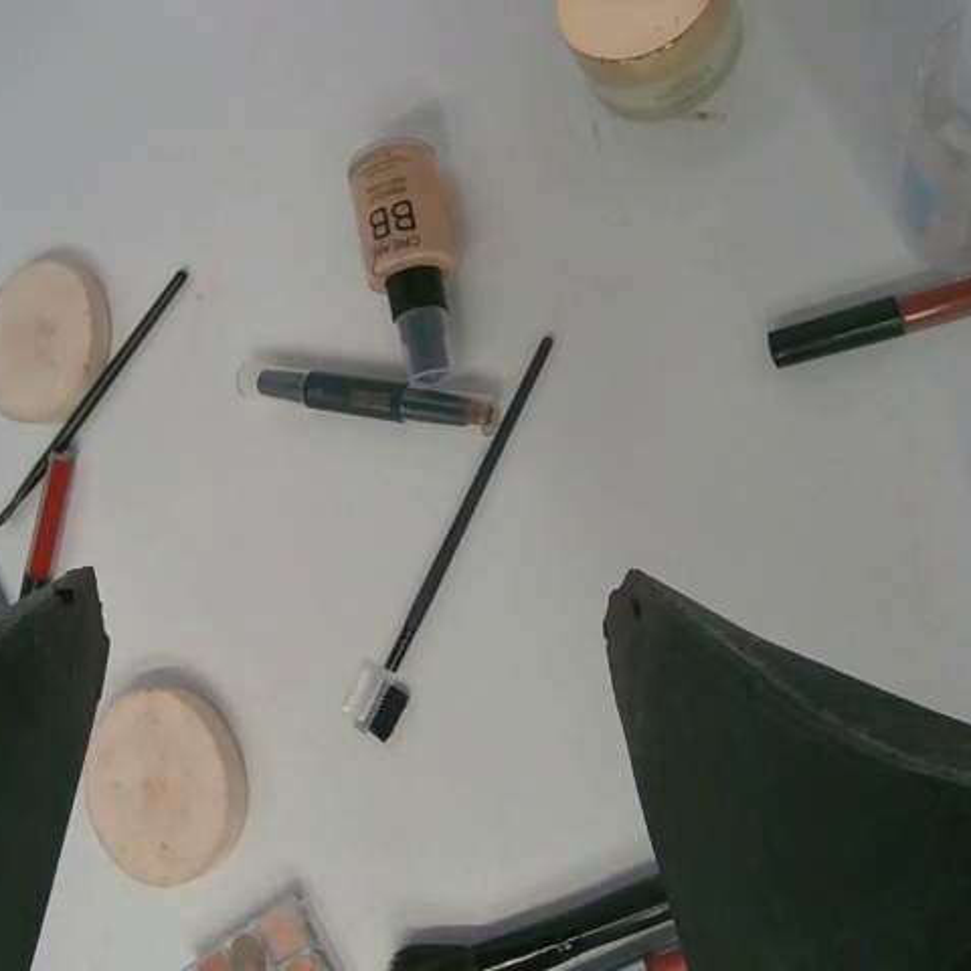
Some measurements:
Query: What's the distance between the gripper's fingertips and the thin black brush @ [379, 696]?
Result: Around 22.0 centimeters to the thin black brush @ [379, 696].
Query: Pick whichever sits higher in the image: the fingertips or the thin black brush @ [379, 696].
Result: In the image, the fingertips appear higher than the thin black brush @ [379, 696].
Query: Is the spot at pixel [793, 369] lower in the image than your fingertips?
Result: No.
